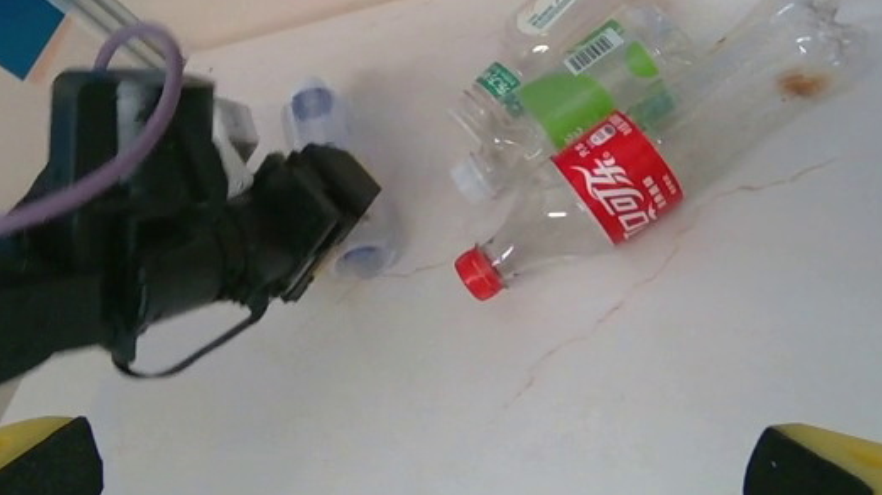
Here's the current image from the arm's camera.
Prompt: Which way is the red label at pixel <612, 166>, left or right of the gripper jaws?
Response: Right, as far as I can tell.

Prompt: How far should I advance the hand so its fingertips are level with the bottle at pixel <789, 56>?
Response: About 29.1 centimetres, forward only.

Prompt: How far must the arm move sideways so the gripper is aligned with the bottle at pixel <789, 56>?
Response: Maybe 20.0 centimetres to the right.

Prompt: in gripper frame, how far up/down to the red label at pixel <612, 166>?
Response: Move the gripper 5.9 centimetres down.

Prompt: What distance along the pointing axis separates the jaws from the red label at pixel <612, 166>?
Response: Estimated 25.1 centimetres.

